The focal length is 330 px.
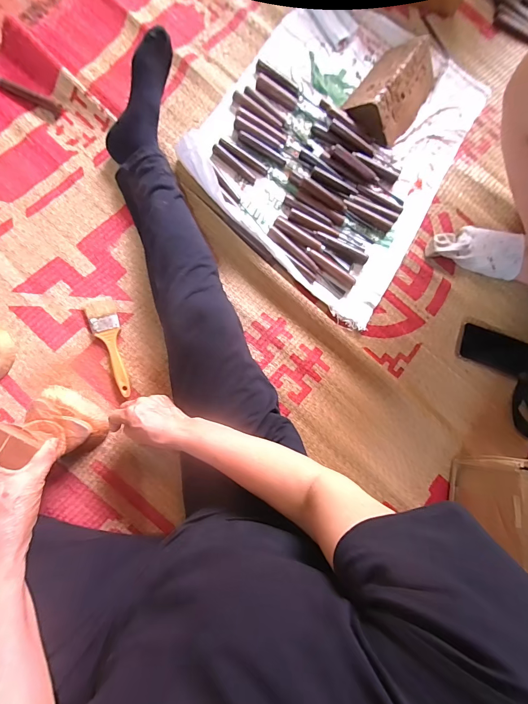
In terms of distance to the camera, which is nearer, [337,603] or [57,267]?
[337,603]

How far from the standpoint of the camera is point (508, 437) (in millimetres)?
636

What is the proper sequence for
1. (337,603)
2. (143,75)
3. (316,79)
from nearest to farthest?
(337,603), (143,75), (316,79)

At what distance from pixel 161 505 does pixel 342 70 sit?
36.25 inches

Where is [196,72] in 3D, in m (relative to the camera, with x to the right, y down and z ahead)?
(-0.133, -0.556, 0.649)

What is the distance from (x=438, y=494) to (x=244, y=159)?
734mm

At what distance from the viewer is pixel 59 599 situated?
408 mm

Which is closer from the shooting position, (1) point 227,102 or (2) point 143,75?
(2) point 143,75

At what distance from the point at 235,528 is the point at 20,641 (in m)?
0.21

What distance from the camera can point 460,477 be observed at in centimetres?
59.8

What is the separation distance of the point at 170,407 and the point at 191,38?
73.4 centimetres

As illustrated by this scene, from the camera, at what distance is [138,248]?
601 mm

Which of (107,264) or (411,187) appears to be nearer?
(107,264)

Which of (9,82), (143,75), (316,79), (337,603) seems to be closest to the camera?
(337,603)

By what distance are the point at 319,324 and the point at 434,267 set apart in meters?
0.28

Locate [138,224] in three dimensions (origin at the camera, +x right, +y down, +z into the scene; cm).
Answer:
(-22.3, -22.6, 58.2)

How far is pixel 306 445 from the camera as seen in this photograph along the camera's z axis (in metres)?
0.59

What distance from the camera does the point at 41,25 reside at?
0.62 metres

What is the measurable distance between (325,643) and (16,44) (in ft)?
3.08

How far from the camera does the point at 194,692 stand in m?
0.18

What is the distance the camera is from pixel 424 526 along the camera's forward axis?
236 millimetres

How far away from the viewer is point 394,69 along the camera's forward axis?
25.09 inches

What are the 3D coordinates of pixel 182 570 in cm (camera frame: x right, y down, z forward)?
(-8.1, 21.8, 32.7)
